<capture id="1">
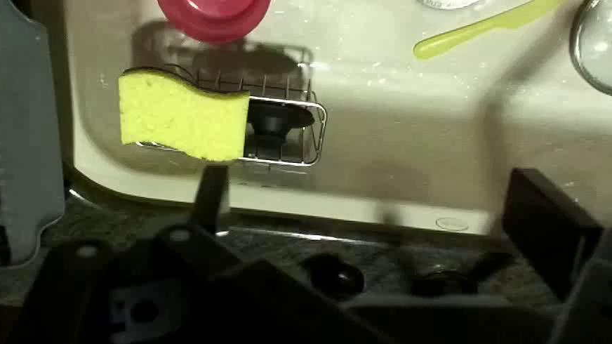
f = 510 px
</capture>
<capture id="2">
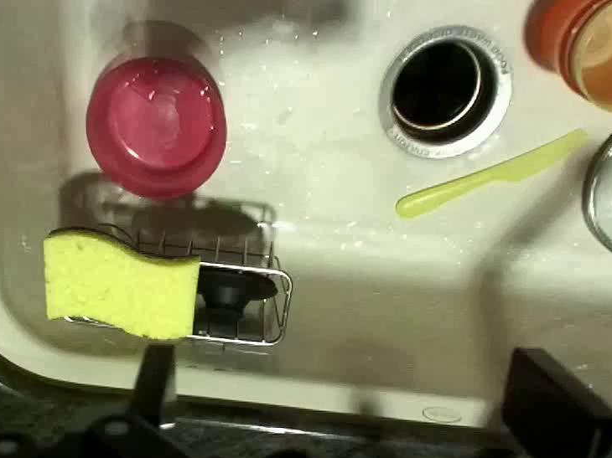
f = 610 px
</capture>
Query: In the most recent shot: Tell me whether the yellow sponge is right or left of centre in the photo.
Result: Left
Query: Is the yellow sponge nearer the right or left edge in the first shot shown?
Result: Left
